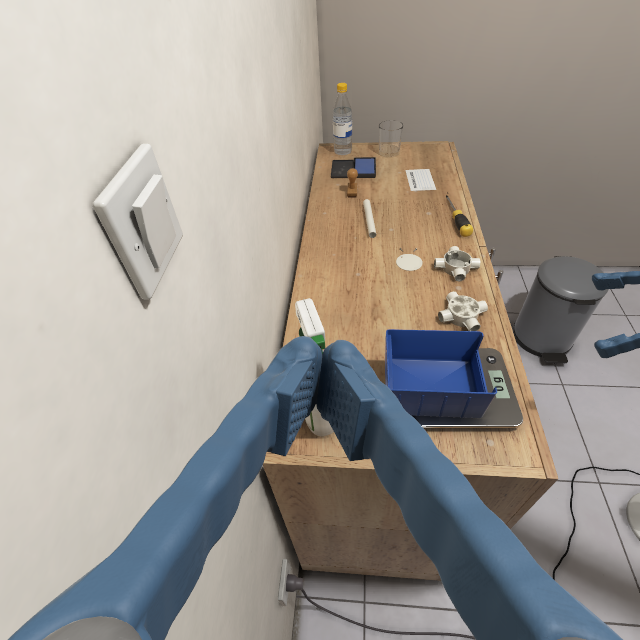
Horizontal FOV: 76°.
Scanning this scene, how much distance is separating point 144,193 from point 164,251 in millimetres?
51

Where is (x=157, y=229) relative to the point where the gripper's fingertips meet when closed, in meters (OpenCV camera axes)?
(-0.124, -0.092, 0.140)

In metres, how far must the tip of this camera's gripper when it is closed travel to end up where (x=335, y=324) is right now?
0.72

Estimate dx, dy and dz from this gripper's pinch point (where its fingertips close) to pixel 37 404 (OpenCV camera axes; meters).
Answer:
(-0.150, 0.023, 0.044)

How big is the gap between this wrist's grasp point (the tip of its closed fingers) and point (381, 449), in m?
0.05

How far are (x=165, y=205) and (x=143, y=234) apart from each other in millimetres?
40

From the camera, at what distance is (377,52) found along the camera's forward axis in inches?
59.55

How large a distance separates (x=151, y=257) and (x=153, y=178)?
5.9 cm

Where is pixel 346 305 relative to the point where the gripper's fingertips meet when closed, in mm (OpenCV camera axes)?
(61, -55, 758)

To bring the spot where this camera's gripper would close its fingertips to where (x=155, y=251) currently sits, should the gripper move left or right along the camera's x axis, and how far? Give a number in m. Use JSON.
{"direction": "left", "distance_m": 0.125}

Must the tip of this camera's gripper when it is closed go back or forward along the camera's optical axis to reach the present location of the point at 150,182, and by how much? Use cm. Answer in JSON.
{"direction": "forward", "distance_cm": 12.7}

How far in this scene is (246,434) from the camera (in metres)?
0.11

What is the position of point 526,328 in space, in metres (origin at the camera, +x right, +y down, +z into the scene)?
(0.879, 0.036, 1.746)

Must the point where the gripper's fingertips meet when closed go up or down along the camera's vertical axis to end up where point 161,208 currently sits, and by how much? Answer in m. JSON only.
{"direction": "up", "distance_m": 0.108}

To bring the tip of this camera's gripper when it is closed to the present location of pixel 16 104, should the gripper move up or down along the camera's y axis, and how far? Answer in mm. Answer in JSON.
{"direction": "up", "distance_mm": 128}

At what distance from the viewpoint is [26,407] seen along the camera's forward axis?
0.21 m

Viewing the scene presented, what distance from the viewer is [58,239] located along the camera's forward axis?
23.2cm

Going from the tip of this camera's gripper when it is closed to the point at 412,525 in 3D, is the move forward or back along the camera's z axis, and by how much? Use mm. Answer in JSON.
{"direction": "back", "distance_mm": 64}

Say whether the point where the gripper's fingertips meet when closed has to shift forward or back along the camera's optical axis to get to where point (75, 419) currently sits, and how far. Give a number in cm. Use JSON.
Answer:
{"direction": "forward", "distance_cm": 7.4}

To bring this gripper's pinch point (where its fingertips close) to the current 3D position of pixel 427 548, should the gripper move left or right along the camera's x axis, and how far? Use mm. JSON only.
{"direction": "right", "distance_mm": 28}
